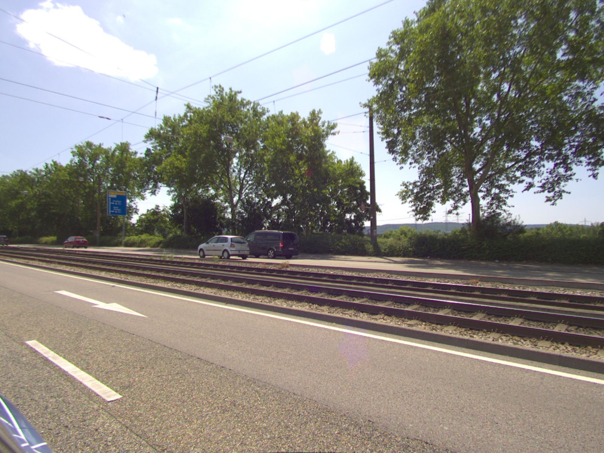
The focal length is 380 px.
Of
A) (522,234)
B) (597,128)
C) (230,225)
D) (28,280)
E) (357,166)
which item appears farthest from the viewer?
(230,225)

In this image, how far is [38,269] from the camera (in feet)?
59.6

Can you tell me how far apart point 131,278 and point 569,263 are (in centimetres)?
2172

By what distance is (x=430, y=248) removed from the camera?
2548cm

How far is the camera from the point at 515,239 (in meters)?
23.0

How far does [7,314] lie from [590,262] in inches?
959

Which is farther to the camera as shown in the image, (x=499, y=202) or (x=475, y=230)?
(x=499, y=202)

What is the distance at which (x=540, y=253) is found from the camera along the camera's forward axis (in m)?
21.3

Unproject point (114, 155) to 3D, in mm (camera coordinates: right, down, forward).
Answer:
(-31433, -11580, 63513)

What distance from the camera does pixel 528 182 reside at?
75.2 feet

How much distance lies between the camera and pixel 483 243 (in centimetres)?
2355

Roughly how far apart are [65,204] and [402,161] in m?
53.7

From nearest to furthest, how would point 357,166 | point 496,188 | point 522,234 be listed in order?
point 522,234, point 496,188, point 357,166

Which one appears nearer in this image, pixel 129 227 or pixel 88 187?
pixel 88 187

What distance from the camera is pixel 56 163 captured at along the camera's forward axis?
5954 cm

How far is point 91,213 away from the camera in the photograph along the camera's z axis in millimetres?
63061

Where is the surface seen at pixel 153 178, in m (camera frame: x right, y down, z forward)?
(-16.98, -5.32, 43.46)

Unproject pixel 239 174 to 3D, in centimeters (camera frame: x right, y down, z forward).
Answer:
(-719, -592, 4390)

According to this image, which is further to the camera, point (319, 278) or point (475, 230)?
point (475, 230)

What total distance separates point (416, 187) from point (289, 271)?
638 inches

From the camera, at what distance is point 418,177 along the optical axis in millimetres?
27434

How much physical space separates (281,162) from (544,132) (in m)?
19.4

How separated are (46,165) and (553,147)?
215ft
